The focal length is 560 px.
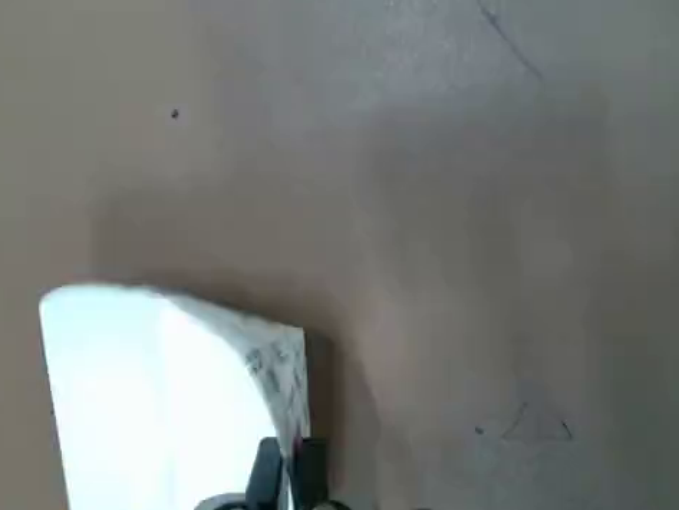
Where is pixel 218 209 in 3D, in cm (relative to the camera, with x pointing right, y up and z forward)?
(-4.4, 1.7, 20.2)

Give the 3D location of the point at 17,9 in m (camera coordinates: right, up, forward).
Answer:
(-0.122, 0.094, 0.209)

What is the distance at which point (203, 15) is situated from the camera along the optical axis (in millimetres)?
190

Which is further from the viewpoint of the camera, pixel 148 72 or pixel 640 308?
pixel 148 72

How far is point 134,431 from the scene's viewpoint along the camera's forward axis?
0.198 m

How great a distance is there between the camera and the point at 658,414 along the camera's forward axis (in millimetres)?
173

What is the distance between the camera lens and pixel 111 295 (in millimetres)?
190

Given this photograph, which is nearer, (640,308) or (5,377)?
(640,308)

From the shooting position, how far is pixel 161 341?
19.2 centimetres

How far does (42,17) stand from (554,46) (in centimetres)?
18.2

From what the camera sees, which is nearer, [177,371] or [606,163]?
[606,163]

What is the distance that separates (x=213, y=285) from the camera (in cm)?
20.8

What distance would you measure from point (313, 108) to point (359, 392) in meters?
0.101

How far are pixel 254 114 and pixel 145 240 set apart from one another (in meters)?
0.066

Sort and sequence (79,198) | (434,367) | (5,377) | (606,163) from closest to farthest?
(606,163) → (434,367) → (79,198) → (5,377)

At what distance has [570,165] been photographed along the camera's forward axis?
0.548ft

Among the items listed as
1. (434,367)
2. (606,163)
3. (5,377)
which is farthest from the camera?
(5,377)

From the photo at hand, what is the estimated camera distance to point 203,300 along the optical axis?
8.16 inches

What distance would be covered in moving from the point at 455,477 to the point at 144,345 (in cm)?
12.0

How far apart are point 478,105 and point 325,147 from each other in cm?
5.1

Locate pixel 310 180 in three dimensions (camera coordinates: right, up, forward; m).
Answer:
(-0.010, 0.025, 0.190)

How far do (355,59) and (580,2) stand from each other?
0.219ft

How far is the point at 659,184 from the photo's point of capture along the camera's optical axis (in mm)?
162
